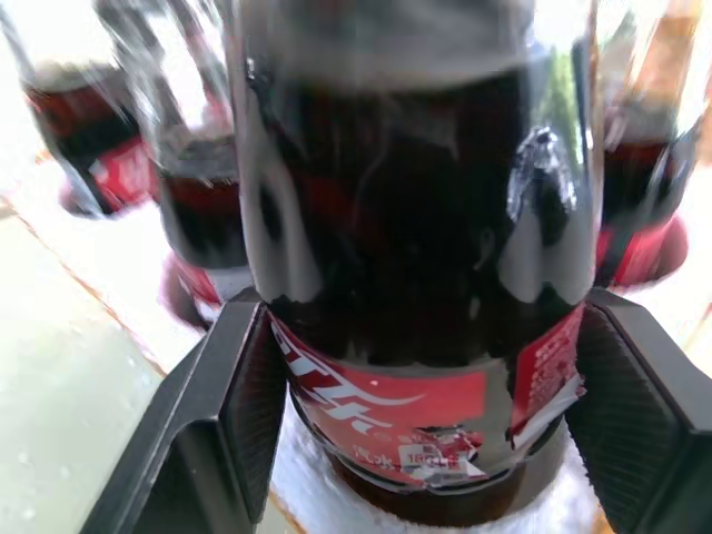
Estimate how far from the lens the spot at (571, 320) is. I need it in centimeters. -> 6.3 centimeters.
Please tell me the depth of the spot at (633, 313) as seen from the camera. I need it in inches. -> 2.8 inches.
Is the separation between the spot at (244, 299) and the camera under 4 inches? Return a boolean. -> True
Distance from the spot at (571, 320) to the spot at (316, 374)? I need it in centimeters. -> 3.8 centimeters.
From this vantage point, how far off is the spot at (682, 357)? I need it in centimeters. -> 6.2 centimeters.
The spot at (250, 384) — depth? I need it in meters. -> 0.064 meters.
